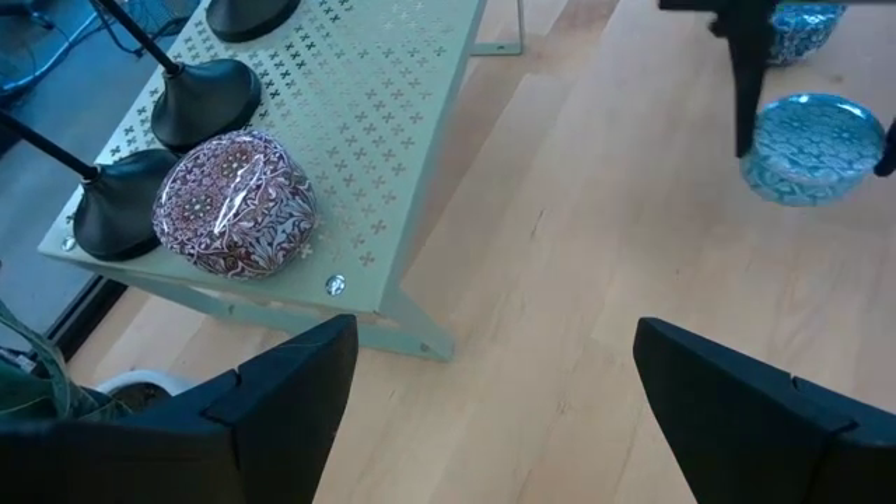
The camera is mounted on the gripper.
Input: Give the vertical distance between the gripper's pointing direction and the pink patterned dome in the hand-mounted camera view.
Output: 14 mm up
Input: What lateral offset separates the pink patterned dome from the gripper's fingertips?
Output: 96 mm to the left
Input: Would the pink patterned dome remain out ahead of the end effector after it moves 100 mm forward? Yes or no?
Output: no
